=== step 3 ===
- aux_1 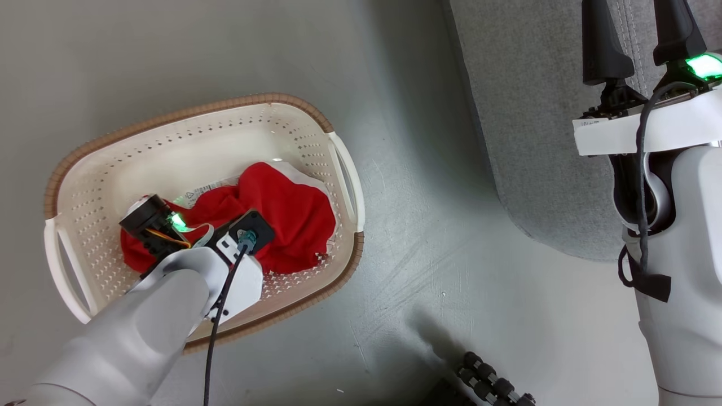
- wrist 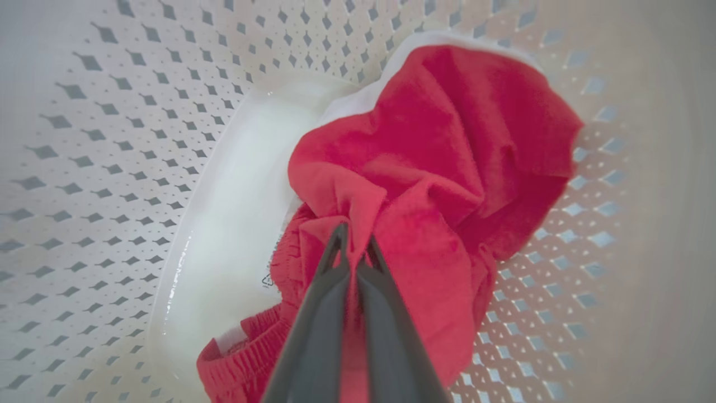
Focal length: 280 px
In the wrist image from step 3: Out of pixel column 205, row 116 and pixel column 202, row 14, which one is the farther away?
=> Pixel column 205, row 116.
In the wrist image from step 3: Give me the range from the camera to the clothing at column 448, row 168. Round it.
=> 15 centimetres.
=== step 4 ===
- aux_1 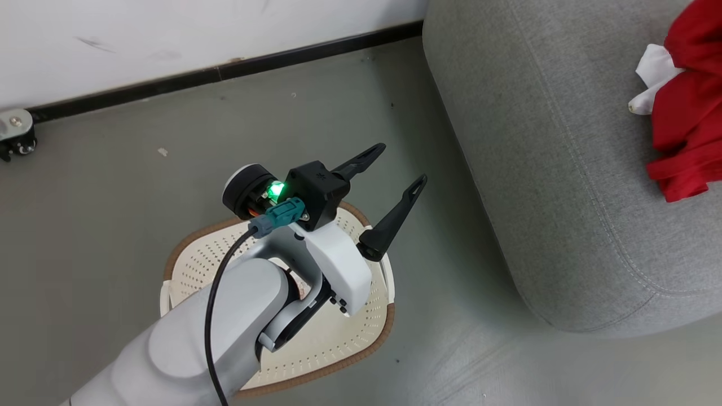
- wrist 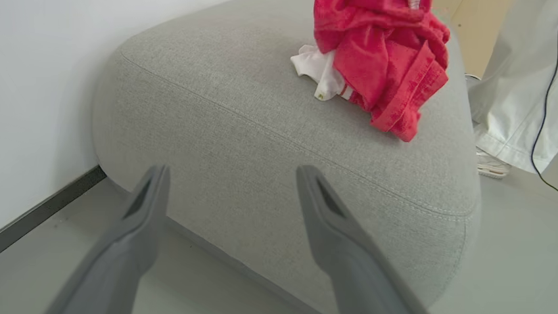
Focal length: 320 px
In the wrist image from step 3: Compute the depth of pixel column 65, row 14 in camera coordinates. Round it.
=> 9 centimetres.
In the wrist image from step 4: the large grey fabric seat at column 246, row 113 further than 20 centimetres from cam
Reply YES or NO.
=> YES.
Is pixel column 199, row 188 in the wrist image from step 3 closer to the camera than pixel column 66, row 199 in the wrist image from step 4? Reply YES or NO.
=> YES.
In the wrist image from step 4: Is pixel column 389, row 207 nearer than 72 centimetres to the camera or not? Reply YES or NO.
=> YES.
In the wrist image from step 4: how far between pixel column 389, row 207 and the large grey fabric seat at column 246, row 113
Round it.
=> 19 centimetres.
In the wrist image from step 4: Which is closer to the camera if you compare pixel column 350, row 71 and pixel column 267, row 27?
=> Pixel column 350, row 71.
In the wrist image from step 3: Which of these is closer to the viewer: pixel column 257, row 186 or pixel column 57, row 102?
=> Pixel column 57, row 102.
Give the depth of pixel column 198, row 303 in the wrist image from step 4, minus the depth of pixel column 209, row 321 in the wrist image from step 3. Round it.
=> 33 centimetres.
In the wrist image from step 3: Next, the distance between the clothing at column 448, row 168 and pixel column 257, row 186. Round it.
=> 16 centimetres.
